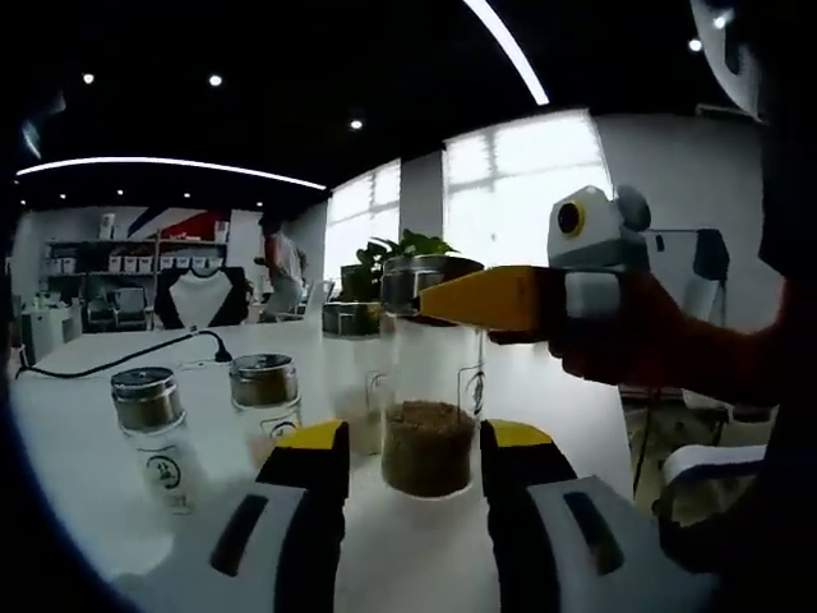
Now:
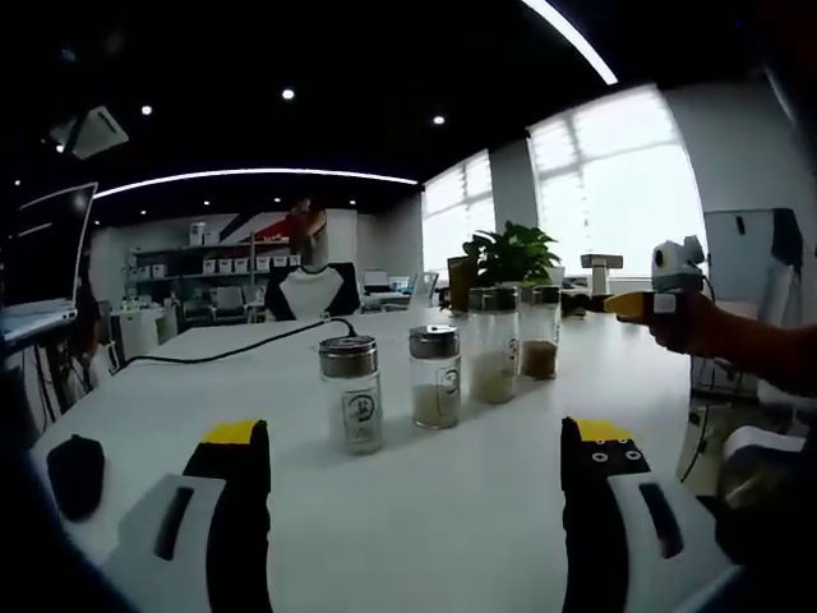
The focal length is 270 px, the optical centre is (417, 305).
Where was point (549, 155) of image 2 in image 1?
[463, 168]
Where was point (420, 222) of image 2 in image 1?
[324, 229]
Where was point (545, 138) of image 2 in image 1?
[461, 152]
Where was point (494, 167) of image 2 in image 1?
[405, 178]
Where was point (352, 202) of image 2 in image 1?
[259, 204]
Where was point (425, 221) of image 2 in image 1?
[329, 228]
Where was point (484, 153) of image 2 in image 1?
[396, 163]
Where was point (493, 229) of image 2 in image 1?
[393, 238]
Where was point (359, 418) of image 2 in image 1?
[165, 484]
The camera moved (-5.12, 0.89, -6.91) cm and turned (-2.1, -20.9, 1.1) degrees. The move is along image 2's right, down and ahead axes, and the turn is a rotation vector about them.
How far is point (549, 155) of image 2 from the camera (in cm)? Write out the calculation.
Same point in image 1: (463, 168)
Lens distortion: too large to triangulate
Depth by eye ≈ 229.2 cm
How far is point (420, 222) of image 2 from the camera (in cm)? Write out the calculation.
Same point in image 1: (324, 229)
Lens distortion: small
With the camera's turn undone = (324, 229) rotated by (2.1, 20.9, -1.1) degrees = (424, 223)
Parallax in x = 424 − 420 = 4 px, too small to triangulate
Depth by eye ≈ 451.0 cm
